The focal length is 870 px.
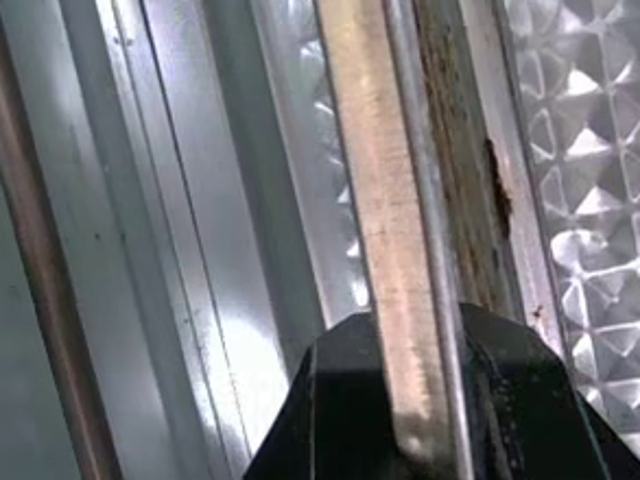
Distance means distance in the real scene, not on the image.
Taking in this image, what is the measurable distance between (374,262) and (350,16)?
1.9 centimetres

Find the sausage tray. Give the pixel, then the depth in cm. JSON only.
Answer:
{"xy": [346, 70], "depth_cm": 6.6}

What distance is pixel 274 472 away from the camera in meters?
0.068

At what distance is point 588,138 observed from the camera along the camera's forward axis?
0.232 m

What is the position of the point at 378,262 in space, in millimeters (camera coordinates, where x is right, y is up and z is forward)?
(5, -2, 67)

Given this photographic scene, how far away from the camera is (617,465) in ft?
0.219

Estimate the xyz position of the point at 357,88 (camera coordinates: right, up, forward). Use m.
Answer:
(0.003, 0.012, 0.066)

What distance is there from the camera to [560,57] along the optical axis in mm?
231

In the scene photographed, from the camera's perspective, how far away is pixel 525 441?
67 millimetres

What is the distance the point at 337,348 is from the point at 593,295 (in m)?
0.172

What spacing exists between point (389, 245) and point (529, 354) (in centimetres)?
1.9

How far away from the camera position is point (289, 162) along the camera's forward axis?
26.4cm

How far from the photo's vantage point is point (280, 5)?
25.7 centimetres

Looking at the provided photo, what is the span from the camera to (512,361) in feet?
0.247
